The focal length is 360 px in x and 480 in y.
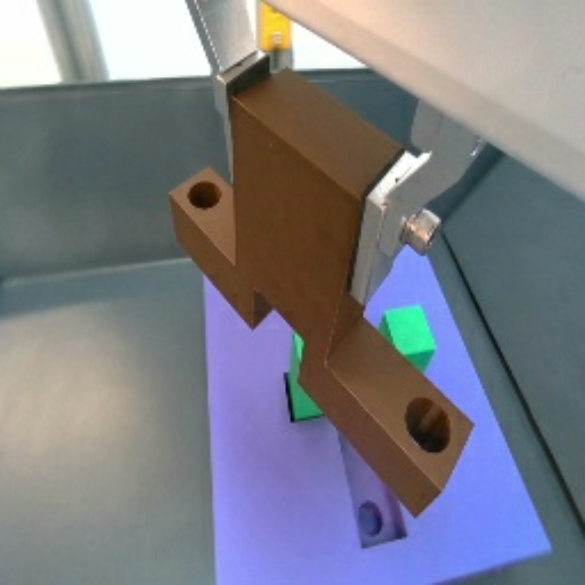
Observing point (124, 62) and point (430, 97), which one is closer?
point (430, 97)

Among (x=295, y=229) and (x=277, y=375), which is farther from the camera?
(x=277, y=375)

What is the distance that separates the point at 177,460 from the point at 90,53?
1.051 feet

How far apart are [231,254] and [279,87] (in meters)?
0.07

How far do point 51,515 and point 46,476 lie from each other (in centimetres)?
2.6

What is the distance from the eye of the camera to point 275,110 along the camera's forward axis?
0.412ft

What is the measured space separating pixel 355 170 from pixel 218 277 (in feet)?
0.36

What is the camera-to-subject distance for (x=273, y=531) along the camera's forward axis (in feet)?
0.80

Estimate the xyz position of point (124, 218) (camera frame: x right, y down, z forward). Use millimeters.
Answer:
(-176, -61, 387)

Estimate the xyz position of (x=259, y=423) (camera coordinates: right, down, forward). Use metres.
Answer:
(-0.021, 0.077, 0.279)

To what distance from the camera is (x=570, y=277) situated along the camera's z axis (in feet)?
1.14

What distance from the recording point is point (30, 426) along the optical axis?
0.32 m

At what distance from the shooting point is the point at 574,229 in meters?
0.35

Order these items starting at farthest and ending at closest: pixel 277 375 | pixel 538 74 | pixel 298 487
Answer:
pixel 277 375
pixel 298 487
pixel 538 74

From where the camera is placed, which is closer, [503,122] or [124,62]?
[503,122]

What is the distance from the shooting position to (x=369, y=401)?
151mm

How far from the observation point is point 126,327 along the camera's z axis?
1.230 feet

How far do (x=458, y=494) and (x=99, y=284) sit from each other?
384 mm

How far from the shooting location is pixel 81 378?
1.134 feet

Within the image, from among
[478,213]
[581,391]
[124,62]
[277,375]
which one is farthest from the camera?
[478,213]

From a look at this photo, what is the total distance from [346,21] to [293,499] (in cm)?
23.4

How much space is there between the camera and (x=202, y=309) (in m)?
0.39

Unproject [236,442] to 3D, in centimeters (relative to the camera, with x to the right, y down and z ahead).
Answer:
(-3.8, 8.6, 27.1)
